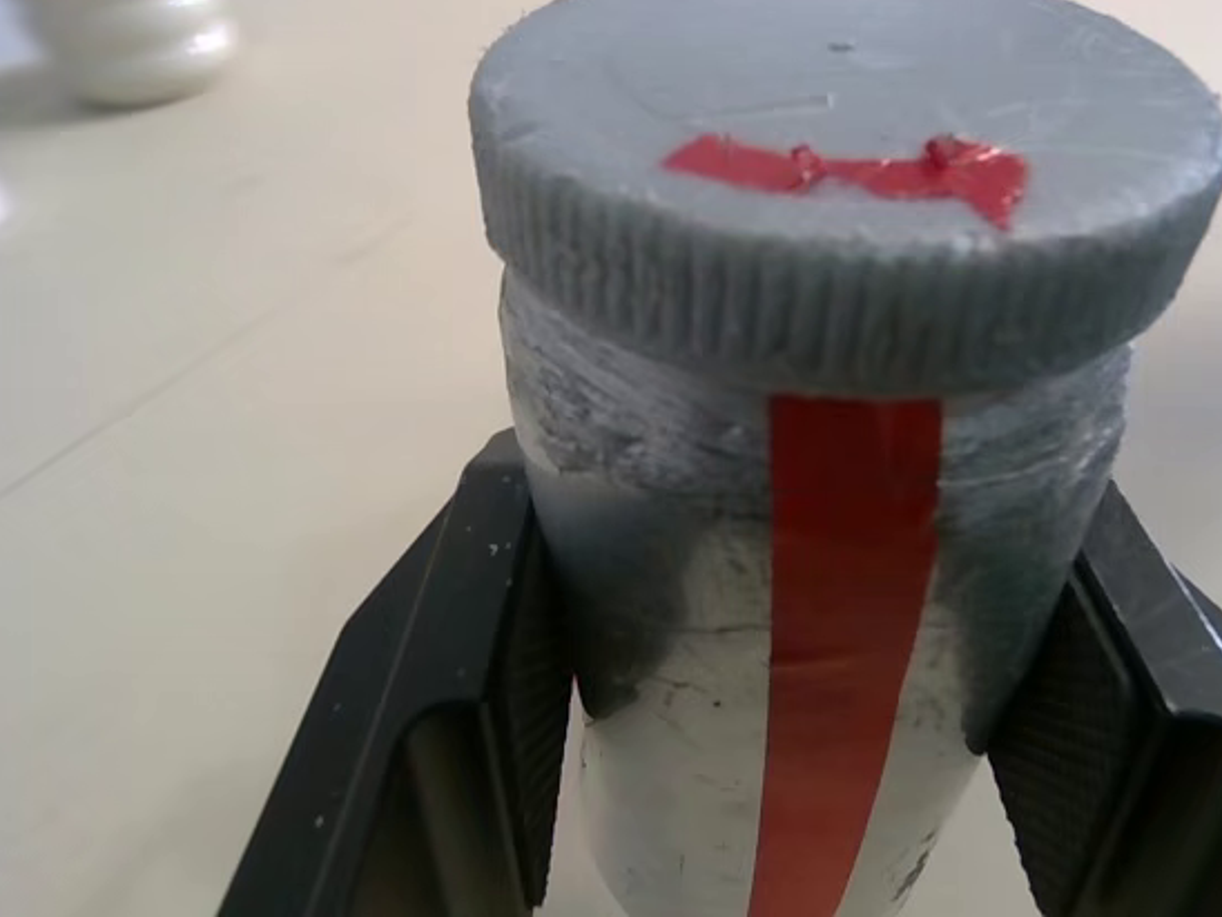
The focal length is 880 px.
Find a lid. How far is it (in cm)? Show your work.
Position in the image: (848, 159)
Endpoints: (475, 150), (1216, 198)
Apparent size = sqrt((1216 - 475)^2 + (198 - 150)^2) = 743 px
Real size ≈ 4.7 cm
Depth = focal length * real size / apparent size = 880 * 4.7 / 743 = 5.6 cm
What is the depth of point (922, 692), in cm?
6.3
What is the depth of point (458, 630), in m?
0.061
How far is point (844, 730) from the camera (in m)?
0.065
